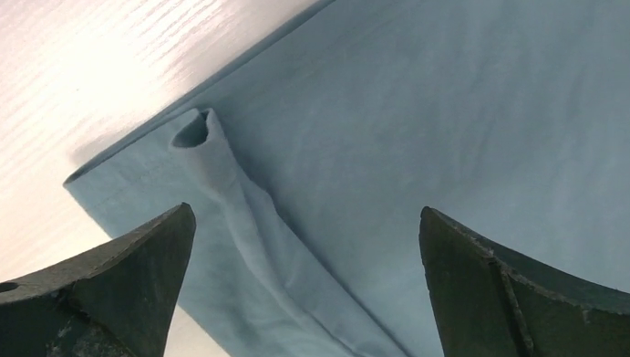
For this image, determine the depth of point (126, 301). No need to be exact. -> approx. 9 centimeters
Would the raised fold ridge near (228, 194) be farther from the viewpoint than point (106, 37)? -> yes
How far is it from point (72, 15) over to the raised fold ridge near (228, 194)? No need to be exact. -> approx. 11 centimeters
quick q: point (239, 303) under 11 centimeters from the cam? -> no
